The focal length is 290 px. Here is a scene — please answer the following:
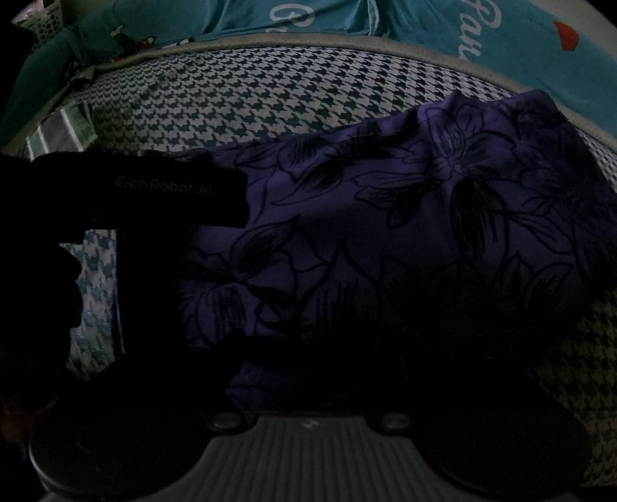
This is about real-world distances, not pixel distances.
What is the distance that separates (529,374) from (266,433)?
0.185 metres

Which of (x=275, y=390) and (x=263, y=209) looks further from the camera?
(x=263, y=209)

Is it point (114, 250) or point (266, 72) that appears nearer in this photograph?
point (114, 250)

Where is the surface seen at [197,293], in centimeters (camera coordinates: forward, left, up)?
(17.0, 7.0, -1.6)

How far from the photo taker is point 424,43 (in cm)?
30.8

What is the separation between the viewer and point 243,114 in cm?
26.8

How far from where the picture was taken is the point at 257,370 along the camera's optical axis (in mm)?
148

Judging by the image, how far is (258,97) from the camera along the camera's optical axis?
27.9 cm

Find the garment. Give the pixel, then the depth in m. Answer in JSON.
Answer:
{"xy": [385, 216], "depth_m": 0.180}

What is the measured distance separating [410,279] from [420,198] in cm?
6.0

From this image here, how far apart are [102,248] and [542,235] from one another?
0.349 meters

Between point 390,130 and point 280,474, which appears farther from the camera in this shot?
point 390,130

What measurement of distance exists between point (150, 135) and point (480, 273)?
1.144ft

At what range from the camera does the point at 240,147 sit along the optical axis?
225 millimetres

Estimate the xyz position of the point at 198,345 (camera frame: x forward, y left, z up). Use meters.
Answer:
(0.157, 0.066, -0.046)

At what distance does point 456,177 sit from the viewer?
0.620 feet

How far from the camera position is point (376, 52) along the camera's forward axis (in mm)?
323

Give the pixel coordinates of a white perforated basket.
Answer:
(42, 19)

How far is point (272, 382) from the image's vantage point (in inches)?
5.71
